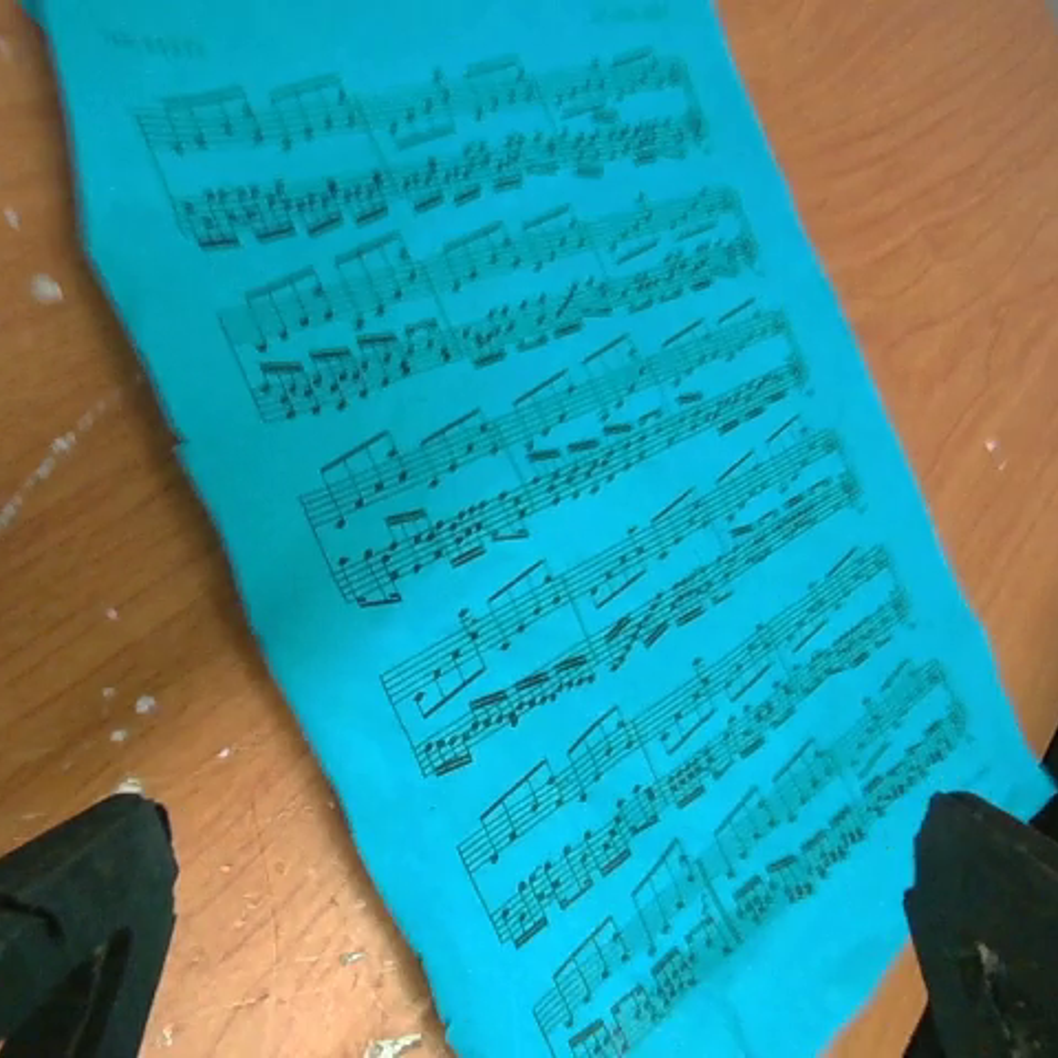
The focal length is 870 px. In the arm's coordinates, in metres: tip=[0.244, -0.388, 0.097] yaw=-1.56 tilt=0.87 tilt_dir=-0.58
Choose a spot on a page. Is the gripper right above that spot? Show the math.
Page: pixel (554, 508)
Going straight down, the gripper lands at: (296, 808)
Error right in the picture ≈ 0.057 m
Error up in the picture ≈ 0.066 m
Picture right, in the arm's axes = (cos(yaw), sin(yaw)) = (cos(-1.56), sin(-1.56)) = (0.011, -1.000)
Picture up, in the arm's axes = (-sin(yaw), cos(yaw)) = (1.000, 0.011)
Move = error right × picture right + error up × picture up = 0.057 × (0.011, -1.000) + 0.066 × (1.000, 0.011) = (0.067, -0.056) m
Goal = tip + move = (0.244, -0.388) + (0.067, -0.056) = (0.311, -0.444) m
Distance to move = √(0.067² + (-0.056)²) = 0.087 m
Lined up (within 0.02 m)? 0.087 ≥ 0.02, so no
